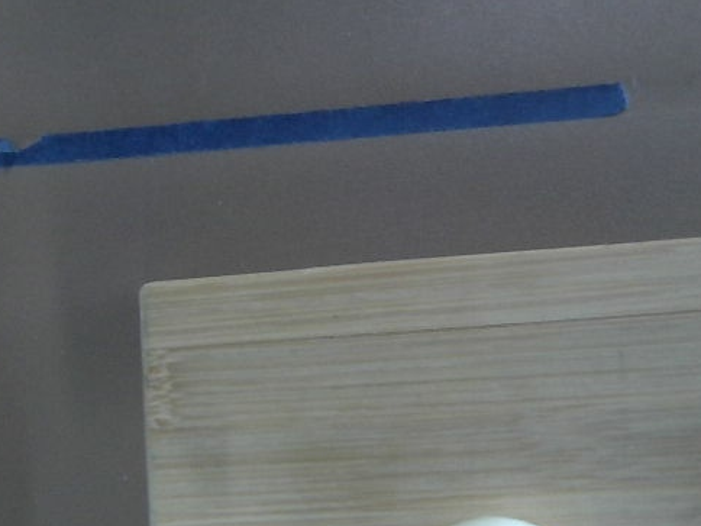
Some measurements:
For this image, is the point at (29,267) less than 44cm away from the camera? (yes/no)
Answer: Yes.
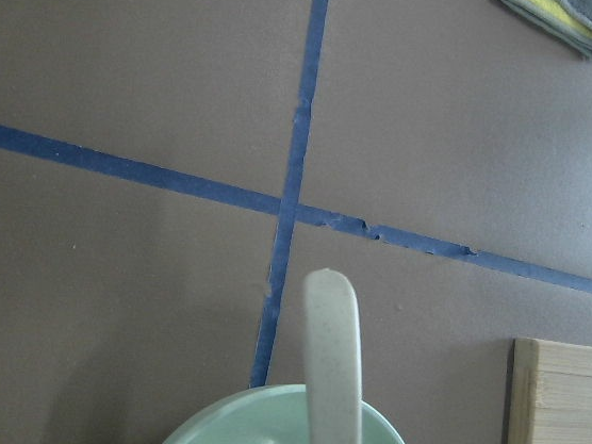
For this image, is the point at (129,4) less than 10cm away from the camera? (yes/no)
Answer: No.
